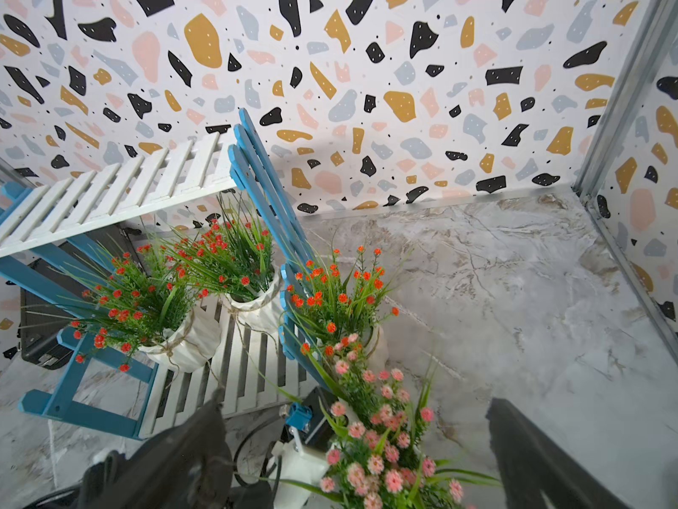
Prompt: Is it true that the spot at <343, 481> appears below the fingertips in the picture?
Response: yes

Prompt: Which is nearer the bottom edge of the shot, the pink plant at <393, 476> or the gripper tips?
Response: the pink plant at <393, 476>

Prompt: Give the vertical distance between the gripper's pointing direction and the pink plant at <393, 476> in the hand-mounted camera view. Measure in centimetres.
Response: down 11.1

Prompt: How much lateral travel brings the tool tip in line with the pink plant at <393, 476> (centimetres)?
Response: right 2.2

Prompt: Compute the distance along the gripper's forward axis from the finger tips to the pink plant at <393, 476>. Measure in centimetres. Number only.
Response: 4.0

